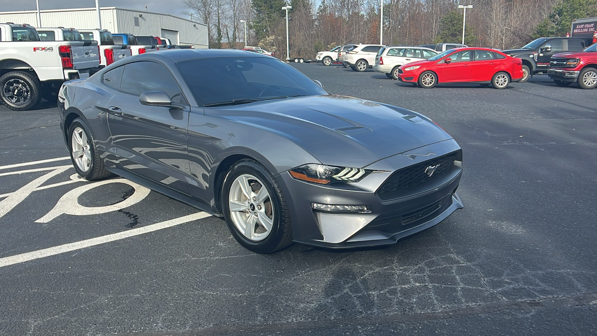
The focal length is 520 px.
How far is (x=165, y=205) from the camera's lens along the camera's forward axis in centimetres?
520

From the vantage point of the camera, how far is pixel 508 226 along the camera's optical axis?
175 inches

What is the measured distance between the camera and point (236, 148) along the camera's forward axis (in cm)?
384

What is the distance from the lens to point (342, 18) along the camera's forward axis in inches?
2750

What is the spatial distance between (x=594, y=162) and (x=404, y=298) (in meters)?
5.03

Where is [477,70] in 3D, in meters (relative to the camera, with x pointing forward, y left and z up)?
(18.83, -6.60, 3.60)

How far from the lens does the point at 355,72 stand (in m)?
31.8

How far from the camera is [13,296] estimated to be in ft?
11.0

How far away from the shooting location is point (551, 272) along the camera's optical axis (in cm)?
353

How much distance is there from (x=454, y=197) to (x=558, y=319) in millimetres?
1589

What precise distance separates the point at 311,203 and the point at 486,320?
1.30 meters

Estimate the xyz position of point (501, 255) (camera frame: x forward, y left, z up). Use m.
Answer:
(3.84, -1.53, -0.66)

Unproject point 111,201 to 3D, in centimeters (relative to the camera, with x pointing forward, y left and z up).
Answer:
(535, 188, -34)

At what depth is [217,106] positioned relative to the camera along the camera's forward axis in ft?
14.3

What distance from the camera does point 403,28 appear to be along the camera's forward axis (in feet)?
212

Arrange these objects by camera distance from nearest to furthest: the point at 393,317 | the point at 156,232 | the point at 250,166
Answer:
the point at 393,317
the point at 250,166
the point at 156,232

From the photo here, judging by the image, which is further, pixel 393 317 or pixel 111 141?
pixel 111 141

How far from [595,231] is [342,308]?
2573 millimetres

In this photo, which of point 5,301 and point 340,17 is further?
point 340,17

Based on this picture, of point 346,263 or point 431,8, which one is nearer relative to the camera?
point 346,263

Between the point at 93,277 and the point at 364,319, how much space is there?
1900 mm

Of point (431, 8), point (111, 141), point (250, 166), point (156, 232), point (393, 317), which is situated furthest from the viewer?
point (431, 8)

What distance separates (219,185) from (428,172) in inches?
63.4
